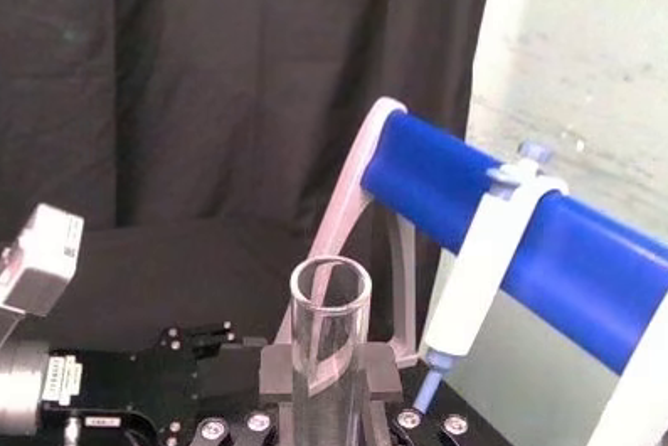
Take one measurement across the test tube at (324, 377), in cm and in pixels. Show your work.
Real size ≈ 1.5 cm
Opposite edges: (293, 377), (362, 377)
Apparent size = 362 - 293 = 69 px
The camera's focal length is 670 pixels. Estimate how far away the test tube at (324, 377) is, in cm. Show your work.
Distance = focal length × real size / apparent size = 670 × 1.5 / 69 = 14.6 cm
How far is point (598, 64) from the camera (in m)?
0.80
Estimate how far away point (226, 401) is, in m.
0.59
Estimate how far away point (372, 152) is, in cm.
54.4
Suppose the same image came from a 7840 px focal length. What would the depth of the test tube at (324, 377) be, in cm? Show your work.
Distance = focal length × real size / apparent size = 7840 × 1.5 / 69 = 170.4 cm
